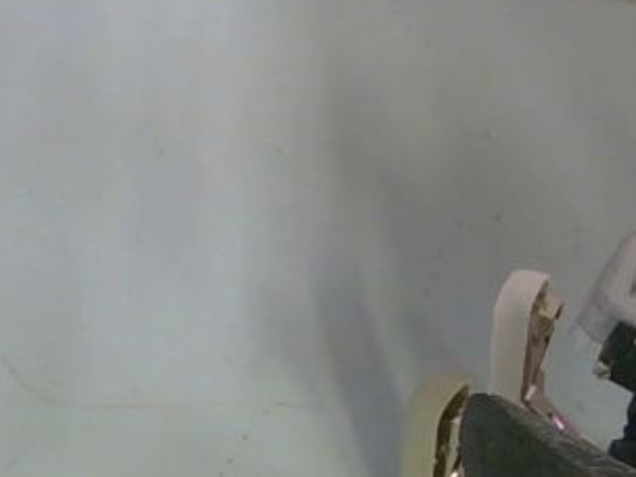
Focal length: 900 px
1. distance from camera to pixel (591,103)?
About 68 cm.
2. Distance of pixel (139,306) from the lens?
Looks like 48 cm.
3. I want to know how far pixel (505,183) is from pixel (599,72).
approx 16 cm
